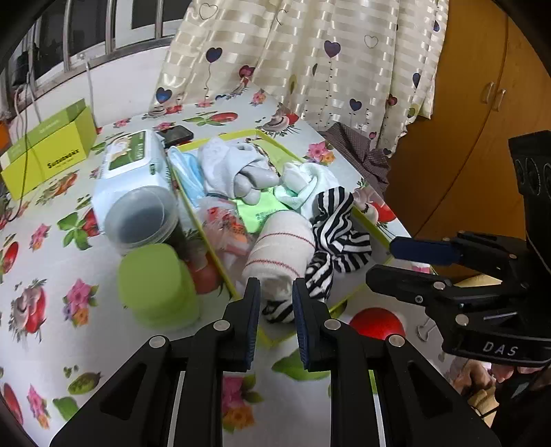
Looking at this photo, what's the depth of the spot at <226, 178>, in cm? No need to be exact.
19

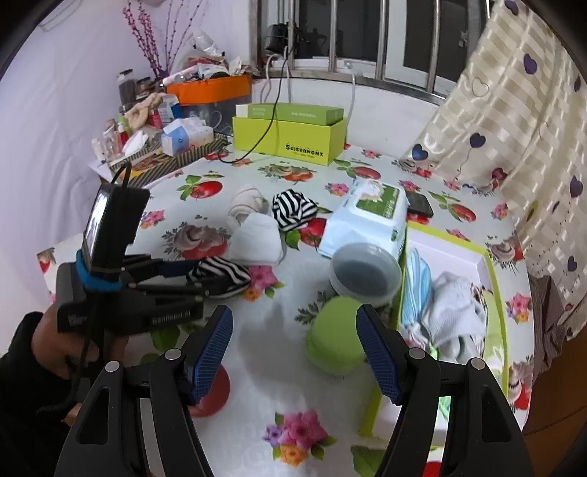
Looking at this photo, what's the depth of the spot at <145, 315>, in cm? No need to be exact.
13

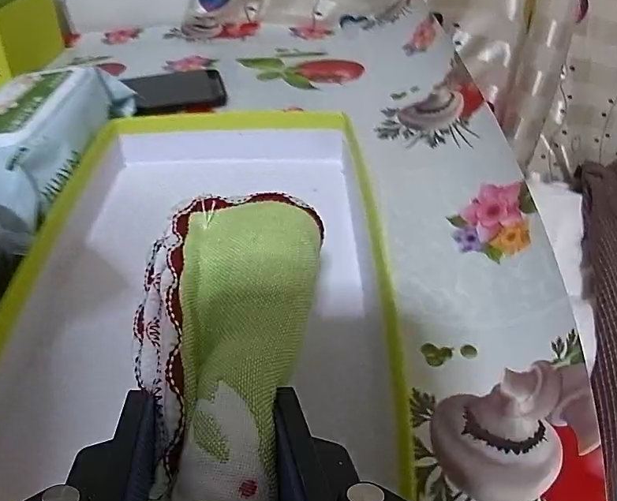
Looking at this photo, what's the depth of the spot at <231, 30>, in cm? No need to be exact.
55

